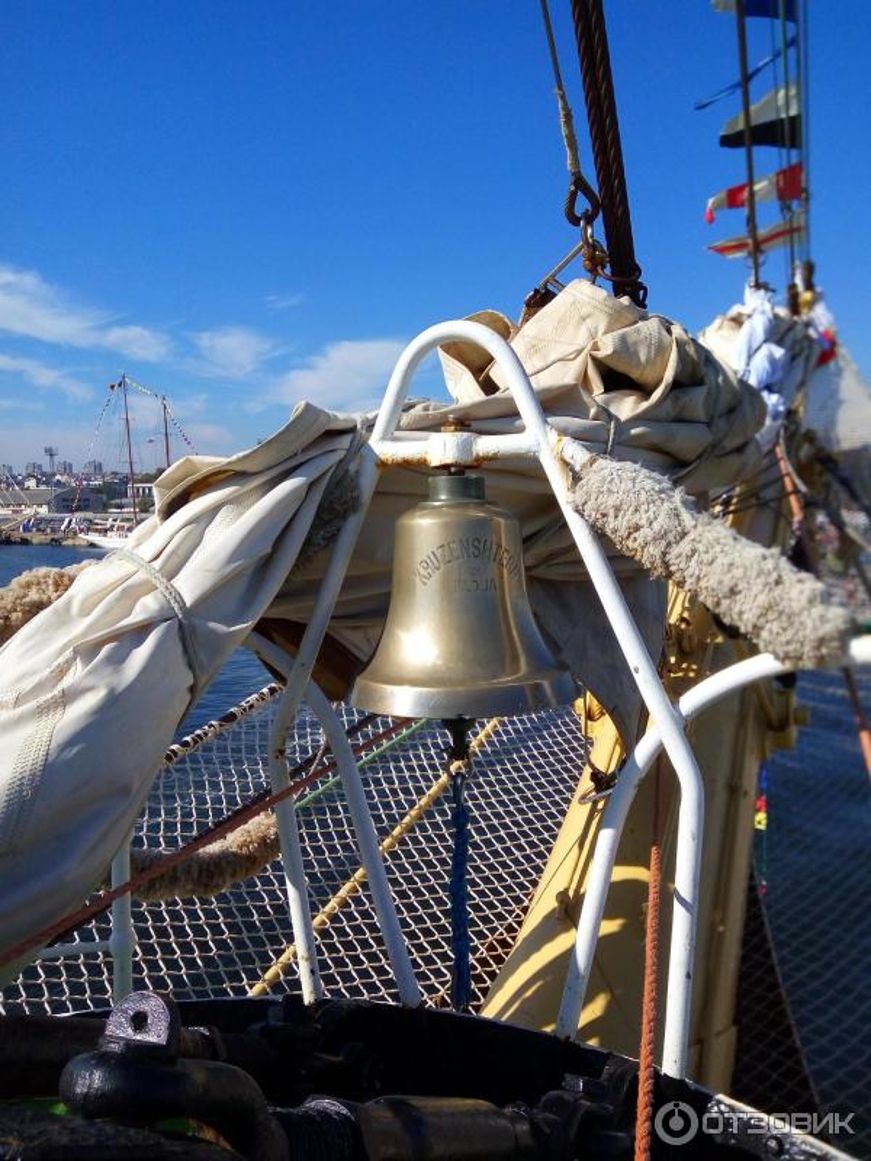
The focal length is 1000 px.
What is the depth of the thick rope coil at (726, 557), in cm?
131.9
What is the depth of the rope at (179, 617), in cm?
152.7
